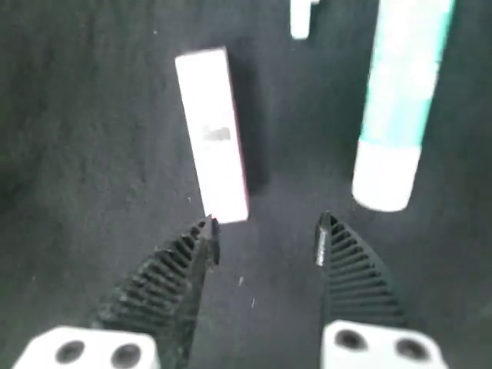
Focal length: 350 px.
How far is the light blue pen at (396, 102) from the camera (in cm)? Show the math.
True size ≈ 2.0 cm
Endpoints: (366, 98), (429, 107)
Size in pixels = √((429 - 366)² + (107 - 98)²) = 64 px
Distance = focal length × true size / size in pixels = 350 × 2.0 / 64 = 10.9 cm
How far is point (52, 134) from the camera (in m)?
0.139
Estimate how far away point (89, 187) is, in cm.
14.8
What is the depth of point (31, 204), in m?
0.152
